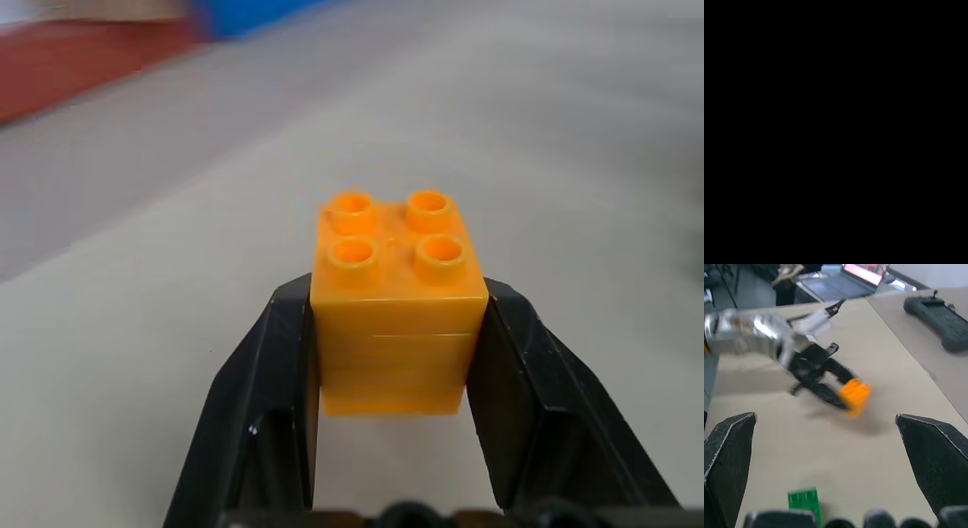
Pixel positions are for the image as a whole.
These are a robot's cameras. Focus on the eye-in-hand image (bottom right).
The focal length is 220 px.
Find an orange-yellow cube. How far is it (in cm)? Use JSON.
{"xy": [853, 391], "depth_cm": 29.7}
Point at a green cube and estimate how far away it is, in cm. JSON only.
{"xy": [803, 501], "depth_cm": 21.6}
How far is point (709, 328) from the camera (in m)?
0.323
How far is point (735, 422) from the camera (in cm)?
7.8
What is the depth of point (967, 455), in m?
0.064
